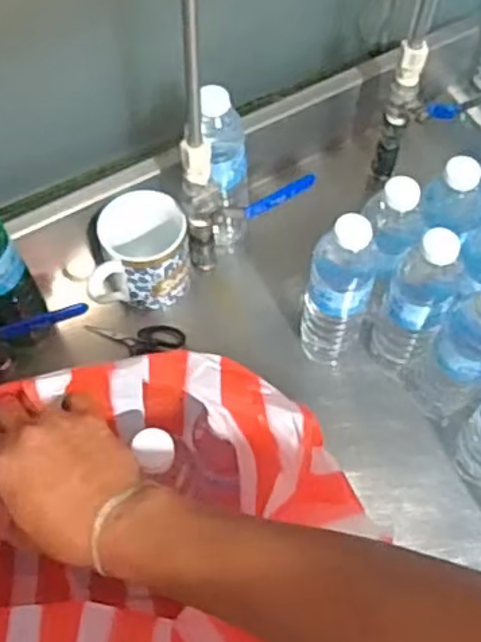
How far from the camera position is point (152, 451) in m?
0.556

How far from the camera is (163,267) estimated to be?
30.30 inches

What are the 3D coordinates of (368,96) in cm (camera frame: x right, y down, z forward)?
(15.0, -26.4, 89.1)

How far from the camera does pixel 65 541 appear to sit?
472 millimetres

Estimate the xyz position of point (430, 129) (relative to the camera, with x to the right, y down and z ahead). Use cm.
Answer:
(25.2, -25.4, 101.0)

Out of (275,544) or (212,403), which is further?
(212,403)

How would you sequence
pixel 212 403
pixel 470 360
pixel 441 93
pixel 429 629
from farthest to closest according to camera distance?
pixel 441 93 → pixel 470 360 → pixel 212 403 → pixel 429 629

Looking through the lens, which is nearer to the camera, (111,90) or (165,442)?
(165,442)

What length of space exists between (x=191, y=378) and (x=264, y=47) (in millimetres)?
495

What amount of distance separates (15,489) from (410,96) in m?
0.564

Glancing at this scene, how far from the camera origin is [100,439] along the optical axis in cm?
49.8

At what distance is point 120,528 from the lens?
1.484 ft

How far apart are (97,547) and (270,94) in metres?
0.639

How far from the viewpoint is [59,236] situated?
0.855 m

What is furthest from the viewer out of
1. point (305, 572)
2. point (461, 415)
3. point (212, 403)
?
point (461, 415)

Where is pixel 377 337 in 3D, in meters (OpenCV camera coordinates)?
(0.144, 0.017, 0.797)

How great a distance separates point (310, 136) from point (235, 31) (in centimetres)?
15.2

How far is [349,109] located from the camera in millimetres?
908

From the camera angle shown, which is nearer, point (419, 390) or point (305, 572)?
point (305, 572)

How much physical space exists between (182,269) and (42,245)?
174 millimetres

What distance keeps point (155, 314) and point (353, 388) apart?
235 millimetres

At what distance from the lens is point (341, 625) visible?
1.207 ft

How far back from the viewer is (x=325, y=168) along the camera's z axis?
94.6cm
